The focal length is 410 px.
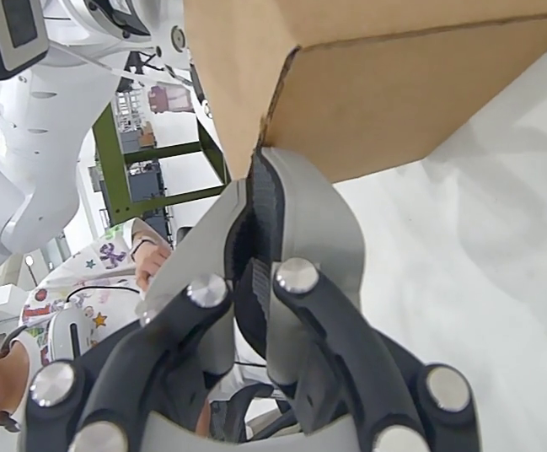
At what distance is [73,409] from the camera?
0.220ft

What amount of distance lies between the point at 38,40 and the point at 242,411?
29.75 inches

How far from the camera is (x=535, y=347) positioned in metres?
0.138

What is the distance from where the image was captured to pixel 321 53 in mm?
72

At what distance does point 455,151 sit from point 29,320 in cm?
87.3

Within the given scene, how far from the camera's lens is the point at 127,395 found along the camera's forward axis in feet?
0.215

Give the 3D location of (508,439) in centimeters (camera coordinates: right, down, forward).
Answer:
(9.5, 8.6, 16.6)

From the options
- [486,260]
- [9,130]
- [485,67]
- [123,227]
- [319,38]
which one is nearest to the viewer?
[319,38]

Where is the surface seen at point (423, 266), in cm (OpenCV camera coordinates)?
(6.8, 1.8, 18.5)

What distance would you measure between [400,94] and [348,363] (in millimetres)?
66

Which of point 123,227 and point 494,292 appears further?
point 123,227

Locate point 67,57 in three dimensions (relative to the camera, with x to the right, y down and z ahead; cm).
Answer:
(-14.5, -11.6, 26.0)

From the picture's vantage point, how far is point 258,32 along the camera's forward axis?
8.1 centimetres

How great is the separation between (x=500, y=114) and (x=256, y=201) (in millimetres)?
81

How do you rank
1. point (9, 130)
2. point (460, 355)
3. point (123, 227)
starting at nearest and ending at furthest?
point (460, 355) < point (9, 130) < point (123, 227)

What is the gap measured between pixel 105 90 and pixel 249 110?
0.266m

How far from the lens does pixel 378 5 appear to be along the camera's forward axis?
0.242ft

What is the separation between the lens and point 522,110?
0.366 feet

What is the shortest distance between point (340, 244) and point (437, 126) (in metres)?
0.064

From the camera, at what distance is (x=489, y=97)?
117mm

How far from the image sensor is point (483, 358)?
0.165 meters

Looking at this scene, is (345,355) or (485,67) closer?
(345,355)

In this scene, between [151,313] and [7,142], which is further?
[7,142]
